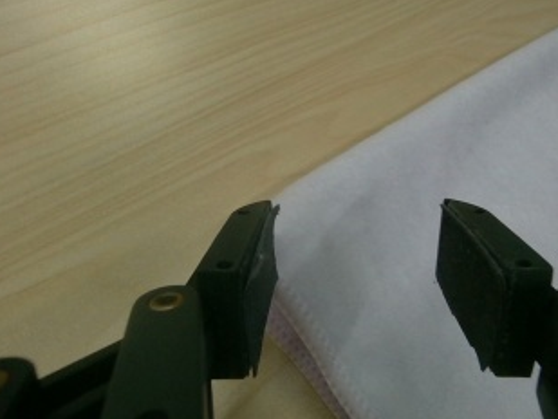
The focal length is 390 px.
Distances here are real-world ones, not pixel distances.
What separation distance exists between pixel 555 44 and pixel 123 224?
0.842ft

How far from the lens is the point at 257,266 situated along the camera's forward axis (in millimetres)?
84

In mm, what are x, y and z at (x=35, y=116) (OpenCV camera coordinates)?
(-98, -38, 169)

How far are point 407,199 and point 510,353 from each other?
0.093 meters

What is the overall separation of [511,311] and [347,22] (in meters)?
0.200

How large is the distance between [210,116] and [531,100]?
16.9cm

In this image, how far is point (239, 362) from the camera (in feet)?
0.246

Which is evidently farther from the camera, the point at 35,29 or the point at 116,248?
the point at 35,29

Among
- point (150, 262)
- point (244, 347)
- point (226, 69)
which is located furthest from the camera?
point (226, 69)

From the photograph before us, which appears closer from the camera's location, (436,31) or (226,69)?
(226,69)

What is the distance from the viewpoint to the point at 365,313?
0.121 m

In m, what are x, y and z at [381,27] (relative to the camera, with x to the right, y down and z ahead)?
(0.060, -0.106, 0.222)

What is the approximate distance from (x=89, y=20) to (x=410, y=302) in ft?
0.651

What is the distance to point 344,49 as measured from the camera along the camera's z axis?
209 mm

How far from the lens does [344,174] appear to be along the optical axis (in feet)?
0.516

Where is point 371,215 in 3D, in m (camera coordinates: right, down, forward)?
(0.035, 0.002, 0.147)

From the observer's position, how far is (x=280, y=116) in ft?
0.593

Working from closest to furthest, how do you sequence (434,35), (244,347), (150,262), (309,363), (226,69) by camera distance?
(244,347) < (309,363) < (150,262) < (226,69) < (434,35)

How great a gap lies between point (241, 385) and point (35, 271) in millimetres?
78

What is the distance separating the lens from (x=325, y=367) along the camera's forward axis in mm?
108

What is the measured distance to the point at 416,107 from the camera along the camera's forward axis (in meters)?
0.192

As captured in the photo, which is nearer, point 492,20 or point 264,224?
point 264,224

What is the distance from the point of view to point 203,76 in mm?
189
